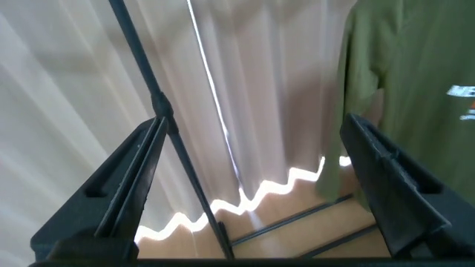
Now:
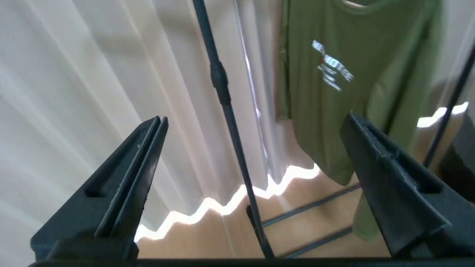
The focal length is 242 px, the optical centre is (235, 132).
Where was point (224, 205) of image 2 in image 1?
[194, 221]
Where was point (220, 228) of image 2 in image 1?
[189, 245]
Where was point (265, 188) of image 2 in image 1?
[237, 204]
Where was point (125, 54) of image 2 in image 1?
[73, 72]
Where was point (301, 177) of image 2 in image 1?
[275, 192]
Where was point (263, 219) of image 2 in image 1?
[232, 237]
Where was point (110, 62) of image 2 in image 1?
[57, 81]
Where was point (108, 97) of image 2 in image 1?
[57, 116]
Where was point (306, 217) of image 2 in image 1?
[277, 235]
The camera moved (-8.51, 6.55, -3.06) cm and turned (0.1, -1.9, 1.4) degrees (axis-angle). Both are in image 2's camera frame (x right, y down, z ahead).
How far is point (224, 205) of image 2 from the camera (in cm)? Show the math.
Same point in image 1: (194, 221)
Lens distortion: small
Corrected for the turn = (194, 221) rotated by (-0.1, 1.9, -1.4) degrees = (204, 222)
Parallax in x = 204 - 224 = -20 px
Pixels from centre = 204 - 235 = -31 px
Depth = (focal length * move right - pixels from centre * move ahead) / parallax = (242 * (-8.51) - (-31) * (-3.06)) / (-20) = (-2059.42 - 94.86) / (-20) = -2154.28 / (-20) = 107.7 cm
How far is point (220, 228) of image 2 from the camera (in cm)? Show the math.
Same point in image 1: (189, 245)
Lens distortion: small
Corrected for the turn = (189, 245) rotated by (-0.1, 1.9, -1.4) degrees = (200, 246)
Parallax in x = 200 - 220 = -20 px
Pixels from centre = 200 - 235 = -35 px
Depth = (focal length * move right - pixels from centre * move ahead) / parallax = (242 * (-8.51) - (-35) * (-3.06)) / (-20) = (-2059.42 - 107.1) / (-20) = -2166.52 / (-20) = 108.3 cm
